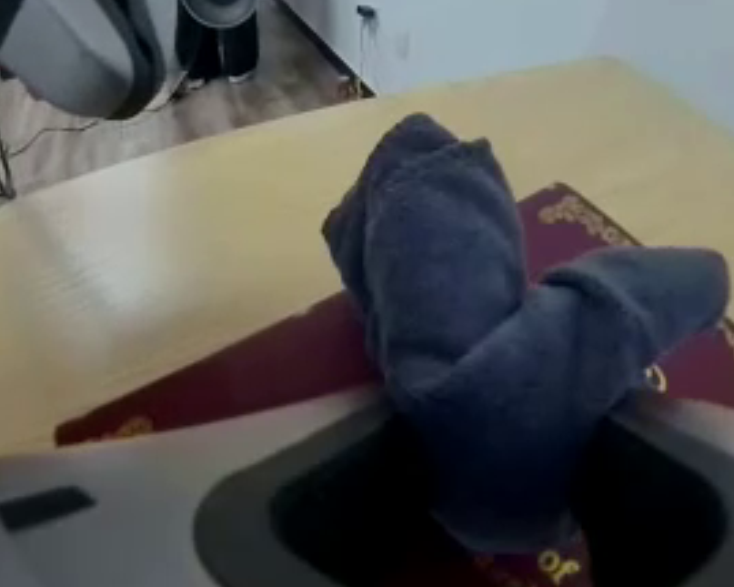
| d(the surface at (274,116), the surface at (517,296)) (mm) | 1737 |
| the surface at (388,304) depth estimate (mm) | 108 |
| the surface at (154,233) compared to the surface at (517,296), nearer | surface at (517,296) |
| the surface at (274,116) distance from viewpoint (mm) | 1626 |
| the surface at (227,367) z-depth (mm) | 138 |
| far object the surface at (315,227) vs the surface at (380,53) | surface at (380,53) |
